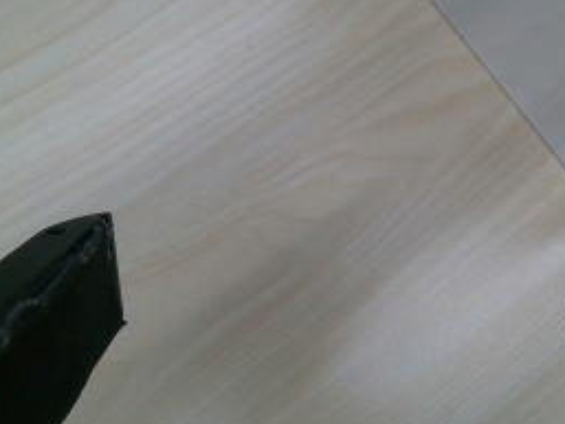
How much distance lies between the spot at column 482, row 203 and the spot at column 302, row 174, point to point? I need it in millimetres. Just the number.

77

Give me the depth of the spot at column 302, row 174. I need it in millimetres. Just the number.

198

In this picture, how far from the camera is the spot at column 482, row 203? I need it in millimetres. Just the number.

197

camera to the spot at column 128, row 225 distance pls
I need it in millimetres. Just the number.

195

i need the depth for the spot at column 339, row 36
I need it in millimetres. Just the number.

206

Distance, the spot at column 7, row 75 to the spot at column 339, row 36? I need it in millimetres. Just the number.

141

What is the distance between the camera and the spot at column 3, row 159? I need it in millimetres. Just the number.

198

